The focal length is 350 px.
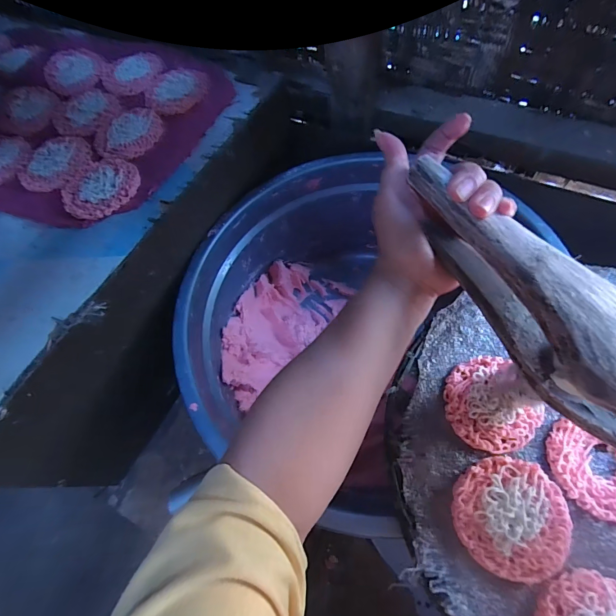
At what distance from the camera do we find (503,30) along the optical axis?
0.46 meters

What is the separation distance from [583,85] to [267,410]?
1.908ft

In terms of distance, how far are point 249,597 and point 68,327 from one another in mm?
265

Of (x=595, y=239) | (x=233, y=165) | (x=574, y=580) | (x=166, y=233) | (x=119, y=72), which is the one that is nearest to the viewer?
(x=574, y=580)

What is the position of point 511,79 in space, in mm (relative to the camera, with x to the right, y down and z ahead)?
(288, -324, 499)

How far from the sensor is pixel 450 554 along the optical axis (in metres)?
0.26

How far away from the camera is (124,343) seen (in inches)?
15.10

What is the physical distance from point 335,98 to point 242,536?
51.7 centimetres

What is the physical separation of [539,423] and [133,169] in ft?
1.51

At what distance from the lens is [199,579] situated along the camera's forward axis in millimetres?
165

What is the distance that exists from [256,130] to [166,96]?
113 millimetres

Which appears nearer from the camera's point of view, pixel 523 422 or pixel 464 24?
pixel 523 422

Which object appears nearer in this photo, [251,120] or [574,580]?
[574,580]

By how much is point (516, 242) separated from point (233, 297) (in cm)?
34.7

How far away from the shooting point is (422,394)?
1.015ft

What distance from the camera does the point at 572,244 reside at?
580mm

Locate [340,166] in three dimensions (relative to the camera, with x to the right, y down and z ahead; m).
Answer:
(0.042, -0.185, 0.462)

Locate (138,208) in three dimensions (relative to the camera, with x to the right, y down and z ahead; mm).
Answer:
(-175, -103, 365)

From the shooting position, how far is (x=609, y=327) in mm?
190

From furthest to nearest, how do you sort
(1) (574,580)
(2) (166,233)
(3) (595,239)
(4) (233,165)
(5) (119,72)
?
(3) (595,239)
(5) (119,72)
(4) (233,165)
(2) (166,233)
(1) (574,580)

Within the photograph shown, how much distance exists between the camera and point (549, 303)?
198 millimetres

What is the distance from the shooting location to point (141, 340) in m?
0.41

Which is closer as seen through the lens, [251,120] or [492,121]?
[251,120]
